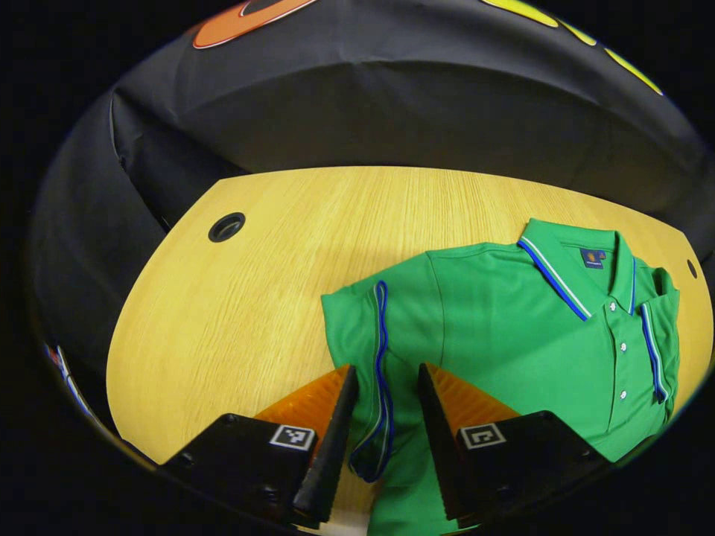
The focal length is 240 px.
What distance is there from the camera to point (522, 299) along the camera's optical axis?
0.143 m

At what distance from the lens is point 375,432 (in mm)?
111

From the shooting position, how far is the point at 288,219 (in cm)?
24.6

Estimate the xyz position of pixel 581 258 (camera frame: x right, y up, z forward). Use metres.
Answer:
(0.206, 0.012, 0.149)

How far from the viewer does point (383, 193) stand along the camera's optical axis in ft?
0.822

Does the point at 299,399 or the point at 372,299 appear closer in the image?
the point at 299,399

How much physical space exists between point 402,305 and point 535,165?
0.930ft

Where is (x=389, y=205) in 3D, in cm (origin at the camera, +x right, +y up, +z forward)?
(3.2, 7.3, 23.6)

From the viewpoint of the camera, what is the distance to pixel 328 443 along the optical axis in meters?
0.067

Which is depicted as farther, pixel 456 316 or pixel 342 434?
pixel 456 316

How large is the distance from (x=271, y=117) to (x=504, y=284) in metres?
0.351

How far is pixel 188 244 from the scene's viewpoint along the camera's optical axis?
0.835 ft

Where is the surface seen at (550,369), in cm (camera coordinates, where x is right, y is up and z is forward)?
(12.2, -7.6, 10.2)

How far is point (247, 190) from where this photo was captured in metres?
0.310

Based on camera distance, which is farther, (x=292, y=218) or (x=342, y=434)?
(x=292, y=218)

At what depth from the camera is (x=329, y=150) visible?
0.287 metres

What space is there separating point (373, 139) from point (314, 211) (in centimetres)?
13.3

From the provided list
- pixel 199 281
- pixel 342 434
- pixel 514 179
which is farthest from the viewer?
pixel 514 179

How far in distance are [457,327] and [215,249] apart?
258 mm

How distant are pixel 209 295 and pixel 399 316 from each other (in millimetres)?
176

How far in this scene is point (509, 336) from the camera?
0.127m

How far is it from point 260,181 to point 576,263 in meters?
0.410

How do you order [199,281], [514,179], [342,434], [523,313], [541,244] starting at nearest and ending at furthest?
[342,434] → [523,313] → [541,244] → [199,281] → [514,179]
